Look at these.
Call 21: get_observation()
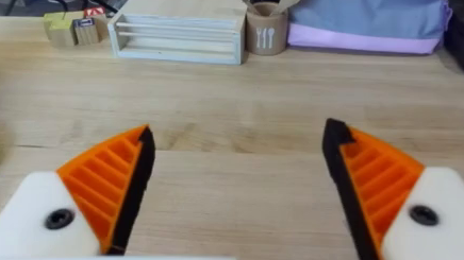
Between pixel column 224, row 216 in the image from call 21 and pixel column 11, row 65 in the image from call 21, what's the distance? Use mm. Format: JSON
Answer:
{"answer_mm": 401}
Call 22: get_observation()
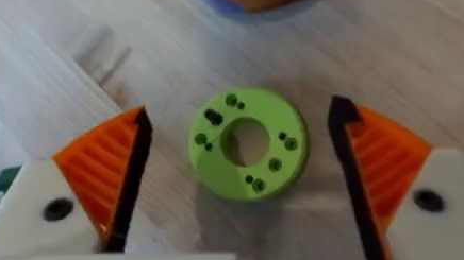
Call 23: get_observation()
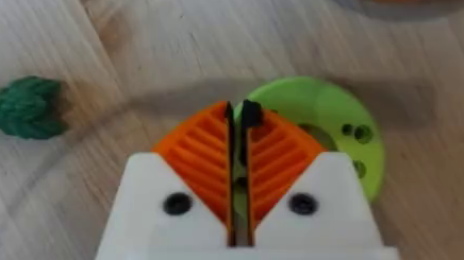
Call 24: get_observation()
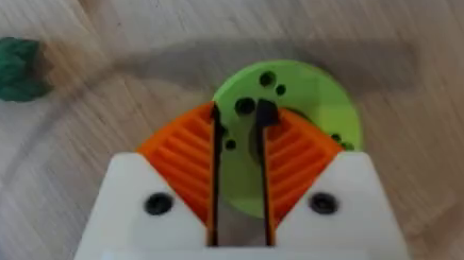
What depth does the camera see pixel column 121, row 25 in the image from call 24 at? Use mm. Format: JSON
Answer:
{"answer_mm": 218}
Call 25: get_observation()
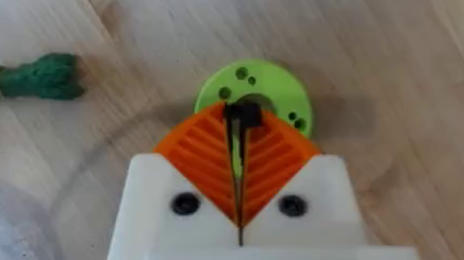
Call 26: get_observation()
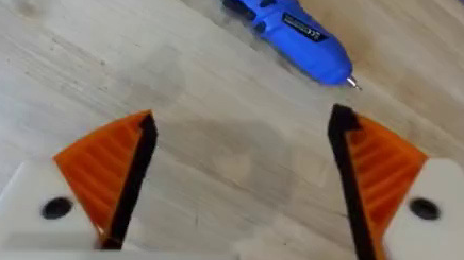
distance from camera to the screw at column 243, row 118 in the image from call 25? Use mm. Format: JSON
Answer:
{"answer_mm": 183}
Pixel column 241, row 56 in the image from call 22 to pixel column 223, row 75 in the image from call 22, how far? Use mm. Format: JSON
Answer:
{"answer_mm": 23}
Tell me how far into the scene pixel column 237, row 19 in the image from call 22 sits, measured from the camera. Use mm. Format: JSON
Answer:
{"answer_mm": 337}
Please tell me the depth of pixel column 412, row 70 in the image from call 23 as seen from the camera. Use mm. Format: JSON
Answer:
{"answer_mm": 231}
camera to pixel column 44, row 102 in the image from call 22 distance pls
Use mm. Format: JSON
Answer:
{"answer_mm": 360}
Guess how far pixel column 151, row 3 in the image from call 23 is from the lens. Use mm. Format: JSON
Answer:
{"answer_mm": 222}
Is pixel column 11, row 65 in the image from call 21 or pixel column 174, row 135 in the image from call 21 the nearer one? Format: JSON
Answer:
{"answer": "pixel column 174, row 135 in the image from call 21"}
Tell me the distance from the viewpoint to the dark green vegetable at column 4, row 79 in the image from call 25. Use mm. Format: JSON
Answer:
{"answer_mm": 268}
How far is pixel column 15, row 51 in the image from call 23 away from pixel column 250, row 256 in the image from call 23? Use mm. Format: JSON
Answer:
{"answer_mm": 188}
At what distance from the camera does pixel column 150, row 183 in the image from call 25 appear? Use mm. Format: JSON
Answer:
{"answer_mm": 149}
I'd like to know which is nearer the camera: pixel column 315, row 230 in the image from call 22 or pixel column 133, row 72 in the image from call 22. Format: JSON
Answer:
{"answer": "pixel column 315, row 230 in the image from call 22"}
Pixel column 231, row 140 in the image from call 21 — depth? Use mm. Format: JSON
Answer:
{"answer_mm": 426}
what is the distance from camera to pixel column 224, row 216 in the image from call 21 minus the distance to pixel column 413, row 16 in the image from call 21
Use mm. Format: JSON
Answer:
{"answer_mm": -182}
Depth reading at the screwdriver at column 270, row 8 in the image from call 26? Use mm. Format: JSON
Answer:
{"answer_mm": 380}
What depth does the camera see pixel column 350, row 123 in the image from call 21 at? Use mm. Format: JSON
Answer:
{"answer_mm": 446}
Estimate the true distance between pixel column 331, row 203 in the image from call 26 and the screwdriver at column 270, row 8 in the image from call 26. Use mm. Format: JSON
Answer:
{"answer_mm": 222}
